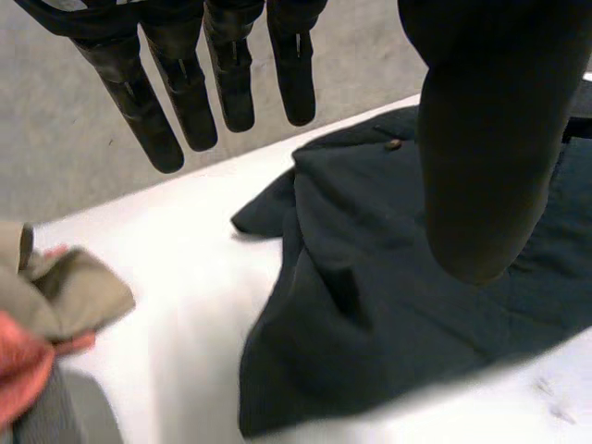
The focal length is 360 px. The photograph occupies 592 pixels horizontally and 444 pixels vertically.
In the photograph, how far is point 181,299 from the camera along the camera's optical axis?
1.097 feet

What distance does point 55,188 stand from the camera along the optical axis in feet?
2.097

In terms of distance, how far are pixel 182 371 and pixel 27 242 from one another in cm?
18.8

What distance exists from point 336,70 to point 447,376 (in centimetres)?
71.5

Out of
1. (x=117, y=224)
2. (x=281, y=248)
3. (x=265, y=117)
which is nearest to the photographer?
(x=281, y=248)

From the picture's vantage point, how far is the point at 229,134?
741 millimetres

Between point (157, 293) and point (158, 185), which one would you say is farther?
point (158, 185)

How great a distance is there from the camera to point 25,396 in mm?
234

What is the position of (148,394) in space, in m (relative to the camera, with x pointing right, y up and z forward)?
(-0.102, -0.117, 0.248)

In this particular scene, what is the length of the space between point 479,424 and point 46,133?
2.346 ft

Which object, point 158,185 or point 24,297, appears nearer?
point 24,297

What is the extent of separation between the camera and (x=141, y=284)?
37.2cm

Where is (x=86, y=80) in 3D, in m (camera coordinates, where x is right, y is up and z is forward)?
(-0.355, 0.243, 0.607)

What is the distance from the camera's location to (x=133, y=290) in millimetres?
365

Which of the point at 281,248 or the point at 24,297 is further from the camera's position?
the point at 281,248

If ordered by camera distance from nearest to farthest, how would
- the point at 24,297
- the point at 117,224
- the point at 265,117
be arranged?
the point at 24,297 < the point at 117,224 < the point at 265,117

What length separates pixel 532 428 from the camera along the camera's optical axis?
7.70 inches

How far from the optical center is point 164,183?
0.703 metres

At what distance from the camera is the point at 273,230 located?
0.391m

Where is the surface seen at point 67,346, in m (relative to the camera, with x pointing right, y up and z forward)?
(-0.188, -0.099, 0.294)

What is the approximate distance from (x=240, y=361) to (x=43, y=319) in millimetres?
162

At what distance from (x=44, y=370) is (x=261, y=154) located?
0.544m

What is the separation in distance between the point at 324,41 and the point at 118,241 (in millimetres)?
575
